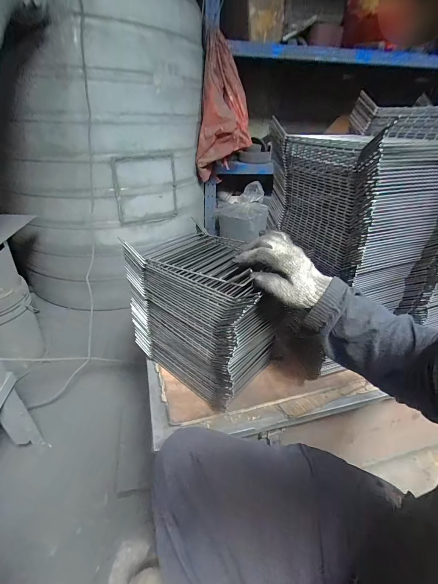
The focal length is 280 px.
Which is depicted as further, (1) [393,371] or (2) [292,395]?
(2) [292,395]

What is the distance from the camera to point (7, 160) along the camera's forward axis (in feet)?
4.06

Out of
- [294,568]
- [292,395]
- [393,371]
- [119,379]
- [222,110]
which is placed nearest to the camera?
[294,568]

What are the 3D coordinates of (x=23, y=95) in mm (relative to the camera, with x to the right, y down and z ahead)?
(-748, -752, 1085)

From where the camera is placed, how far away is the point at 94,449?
0.98m

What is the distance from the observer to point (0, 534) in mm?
746

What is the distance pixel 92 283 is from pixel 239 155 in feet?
3.66

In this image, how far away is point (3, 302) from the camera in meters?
1.08

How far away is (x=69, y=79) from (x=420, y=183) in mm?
1213

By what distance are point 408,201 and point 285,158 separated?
0.24 m

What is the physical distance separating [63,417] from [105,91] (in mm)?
1247

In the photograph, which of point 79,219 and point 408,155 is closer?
point 408,155

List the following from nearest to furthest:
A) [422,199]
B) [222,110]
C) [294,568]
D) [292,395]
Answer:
1. [294,568]
2. [422,199]
3. [292,395]
4. [222,110]

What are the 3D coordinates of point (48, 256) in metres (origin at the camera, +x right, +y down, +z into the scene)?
(-0.886, -0.185, 1.473)

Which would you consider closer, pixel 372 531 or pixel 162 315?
pixel 372 531

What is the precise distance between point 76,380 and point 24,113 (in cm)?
108.9

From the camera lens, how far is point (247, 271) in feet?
1.55

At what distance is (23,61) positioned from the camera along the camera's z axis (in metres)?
1.01

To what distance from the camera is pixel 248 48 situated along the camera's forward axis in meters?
1.33

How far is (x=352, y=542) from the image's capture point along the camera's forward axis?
364mm

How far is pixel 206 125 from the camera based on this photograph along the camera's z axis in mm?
1375

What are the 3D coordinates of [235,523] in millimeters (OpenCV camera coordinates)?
(22, 318, 389)

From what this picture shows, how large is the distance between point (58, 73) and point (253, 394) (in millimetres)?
1282
